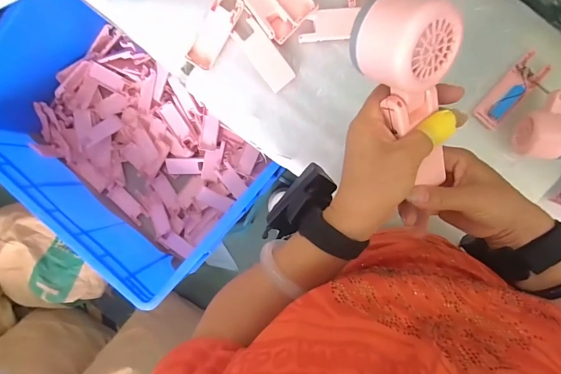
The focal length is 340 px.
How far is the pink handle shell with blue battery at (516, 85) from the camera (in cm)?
45.9
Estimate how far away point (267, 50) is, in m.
0.478
